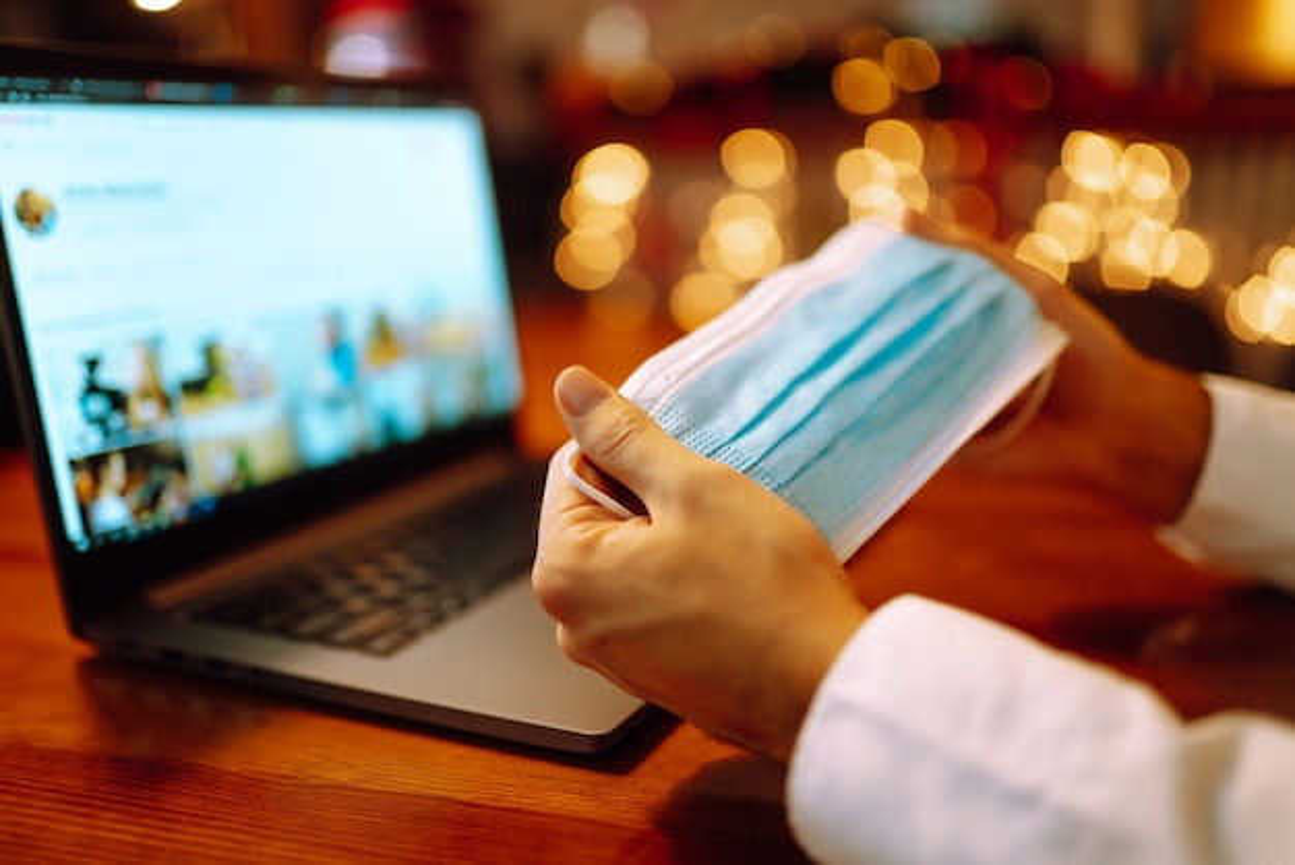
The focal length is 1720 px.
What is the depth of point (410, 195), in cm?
96.0
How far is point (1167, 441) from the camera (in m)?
0.824
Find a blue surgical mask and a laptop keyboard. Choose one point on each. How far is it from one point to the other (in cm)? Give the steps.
Blue surgical mask: pixel (853, 375), depth ~ 67.6 cm
Laptop keyboard: pixel (392, 576), depth ~ 79.5 cm
Gap in the image plane ~ 21.8 cm
Depth gap = 79.5 - 67.6 = 11.9 cm
Distance = sqrt(gap in the image plane**2 + depth gap**2) = sqrt(21.8**2 + 11.9**2) = 24.8 cm
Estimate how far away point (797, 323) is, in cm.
68.9
